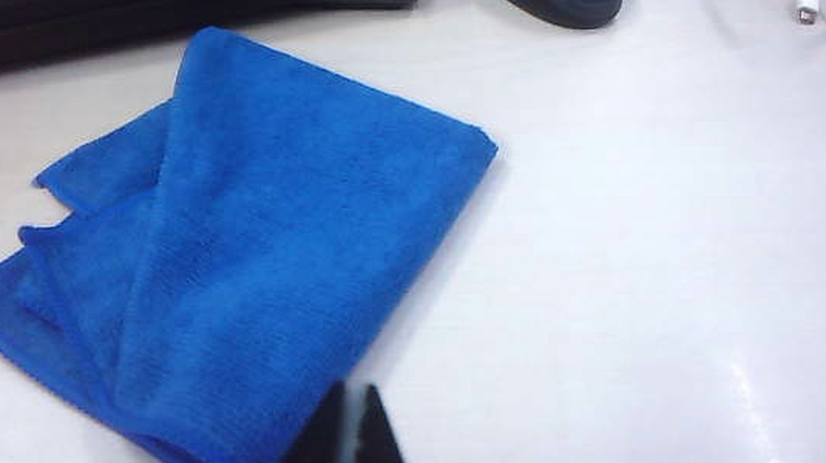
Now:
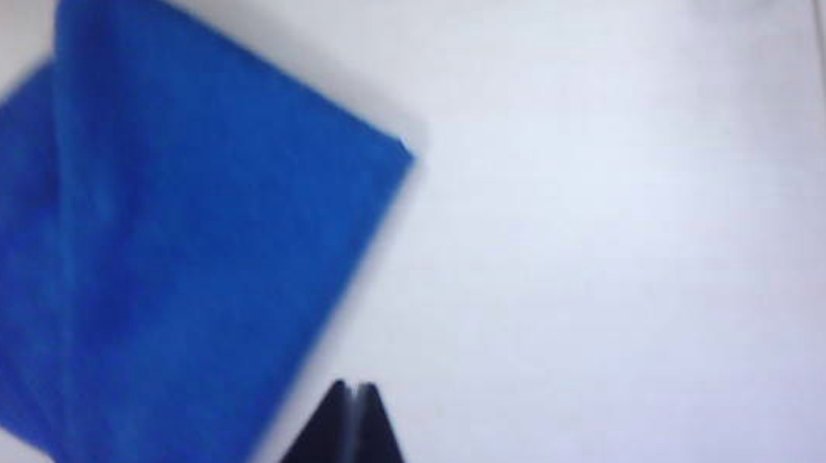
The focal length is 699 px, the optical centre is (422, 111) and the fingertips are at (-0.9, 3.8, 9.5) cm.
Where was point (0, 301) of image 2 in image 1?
[79, 263]
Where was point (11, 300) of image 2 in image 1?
[90, 261]
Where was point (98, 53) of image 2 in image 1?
[215, 71]
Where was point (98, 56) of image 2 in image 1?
[214, 73]
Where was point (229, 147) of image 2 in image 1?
[325, 136]
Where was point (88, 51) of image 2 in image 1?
[206, 74]
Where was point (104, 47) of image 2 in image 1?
[220, 69]
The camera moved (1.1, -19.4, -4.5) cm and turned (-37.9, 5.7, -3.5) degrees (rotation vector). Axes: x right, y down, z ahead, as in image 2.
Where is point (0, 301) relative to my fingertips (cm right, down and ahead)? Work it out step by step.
In image 1: (79, 263)
Lens distortion: small
Corrected for the turn = (79, 263) rotated by (37.9, -5.7, 3.5) degrees = (-48, -259)
Parallax in y = -259 - 301 = -560 px
Pixels from centre = -259 - 111 = -370 px
Depth = (focal length × move down - pixels from centre × move ahead) / parallax = (699 × (-19.4) - (-370) × (-4.5)) / (-560) = (-13560.6 - 1665) / (-560) = -15225.6 / (-560) = 27.2 cm
Right of the camera ≈ -16.2 cm
Down from the camera ≈ 7.4 cm
From the fingertips = (right, down, depth) - fingertips = (-16.2, 7.4, 27.2) - (-0.9, 3.8, 9.5) = (-15.3, 3.6, 17.7) cm
Between the fingers? no
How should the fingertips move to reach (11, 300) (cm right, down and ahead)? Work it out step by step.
In image 1: (90, 261)
Lens distortion: small
Corrected for the turn = (90, 261) rotated by (37.9, -5.7, 3.5) degrees = (-35, -261)
Parallax in y = -261 - 300 = -561 px
Pixels from centre = -261 - 111 = -372 px
Depth = (focal length × move down - pixels from centre × move ahead) / parallax = (699 × (-19.4) - (-372) × (-4.5)) / (-561) = (-13560.6 - 1674) / (-561) = -15234.6 / (-561) = 27.2 cm
Right of the camera ≈ -15.8 cm
Down from the camera ≈ 7.3 cm
From the fingertips = (right, down, depth) - fingertips = (-15.8, 7.3, 27.2) - (-0.9, 3.8, 9.5) = (-14.9, 3.5, 17.7) cm
Between the fingers? no
